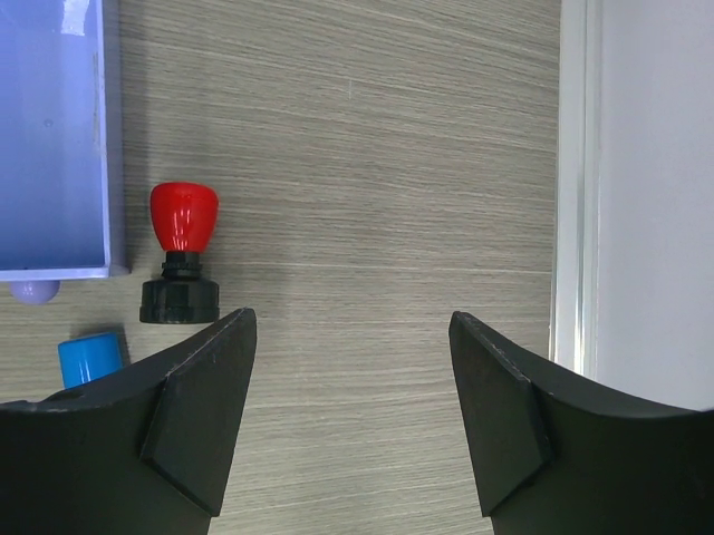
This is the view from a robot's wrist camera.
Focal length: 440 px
(1) How far is point column 423, row 181 from me, looking through this camera? Tell me briefly.
Solution: In camera coordinates, point column 423, row 181 has a depth of 311 mm.
(2) How far is point column 238, row 482 from me, looking through this camera? Tell me briefly.
Solution: In camera coordinates, point column 238, row 482 has a depth of 269 mm.
(3) How far is point column 103, row 493 from me, looking through this camera? Tell me briefly.
Solution: In camera coordinates, point column 103, row 493 has a depth of 64 mm.
(4) How far is point column 370, row 100 from me, looking through this camera? Tell me briefly.
Solution: In camera coordinates, point column 370, row 100 has a depth of 299 mm.
(5) How far is point column 367, row 279 from me, looking through this camera? Tell me briefly.
Solution: In camera coordinates, point column 367, row 279 has a depth of 297 mm.
(6) How far is point column 368, row 138 from me, looking through this camera? Tell me briefly.
Solution: In camera coordinates, point column 368, row 138 has a depth of 298 mm.
(7) what's the real distance point column 238, row 482 to point column 103, row 493
Tell me briefly.
Solution: distance from point column 238, row 482 to point column 103, row 493 is roughly 231 mm
(8) Estimate depth: point column 598, row 162. Tell me briefly.
Solution: The z-distance from the camera to point column 598, row 162 is 408 mm.
